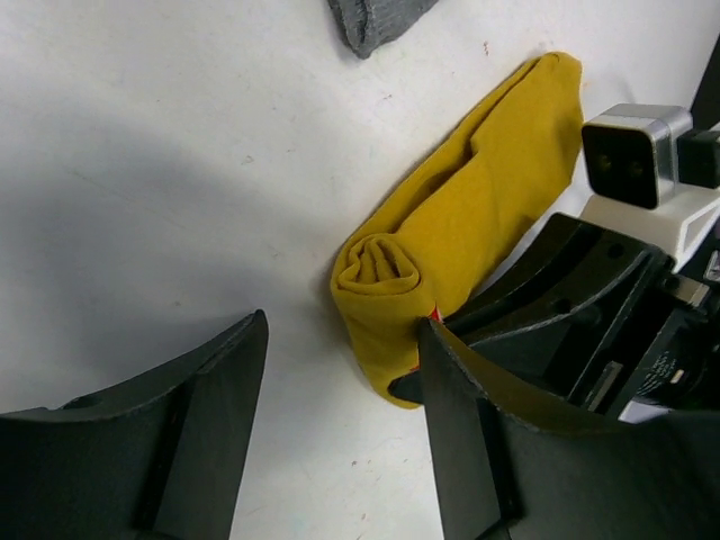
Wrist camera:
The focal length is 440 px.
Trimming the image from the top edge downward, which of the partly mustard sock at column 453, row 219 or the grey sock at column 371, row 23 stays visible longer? the partly mustard sock
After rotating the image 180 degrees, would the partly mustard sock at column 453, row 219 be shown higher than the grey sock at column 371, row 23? yes
